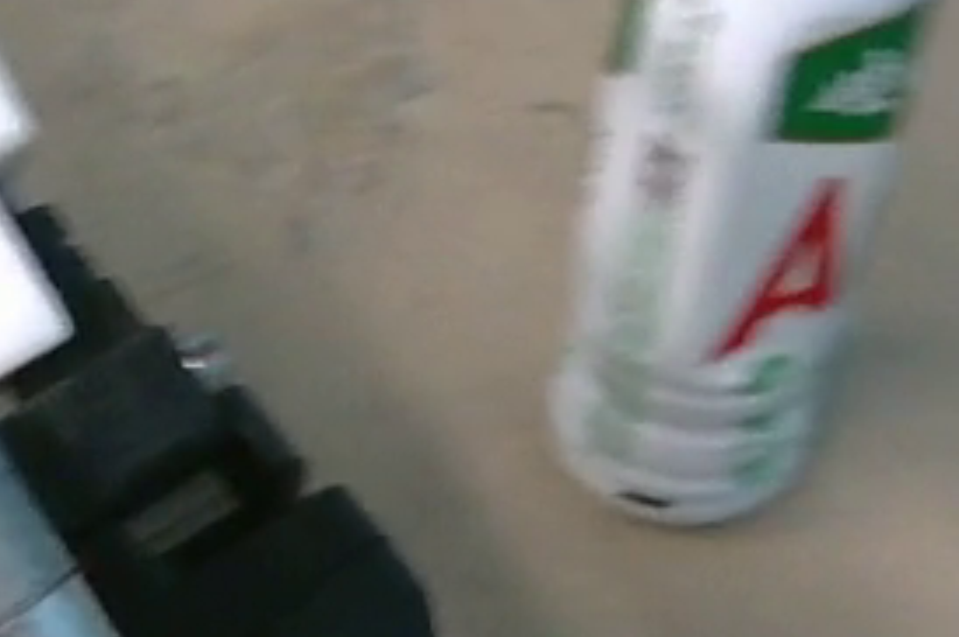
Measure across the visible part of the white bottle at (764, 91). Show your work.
Real size ≈ 5.5 cm
Edge pixels: (614, 49), (897, 129)
Size in the image = √((897 - 614)² + (129 - 49)²) = 294 px
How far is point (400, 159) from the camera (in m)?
0.443
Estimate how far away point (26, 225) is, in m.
0.105
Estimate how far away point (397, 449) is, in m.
0.378
